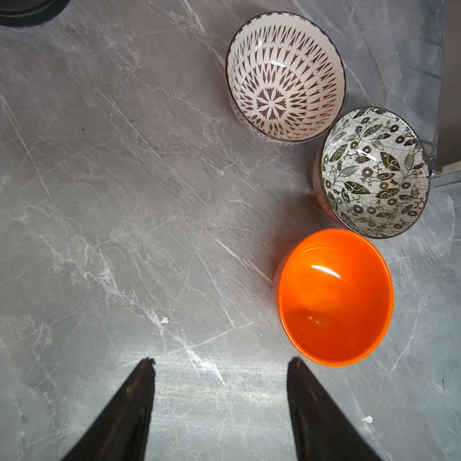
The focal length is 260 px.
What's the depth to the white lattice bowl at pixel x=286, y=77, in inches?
Maybe 10.8 in.
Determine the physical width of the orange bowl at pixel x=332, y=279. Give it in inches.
Just about 4.1 in.
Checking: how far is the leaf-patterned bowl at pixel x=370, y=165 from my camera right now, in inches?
11.3 in.
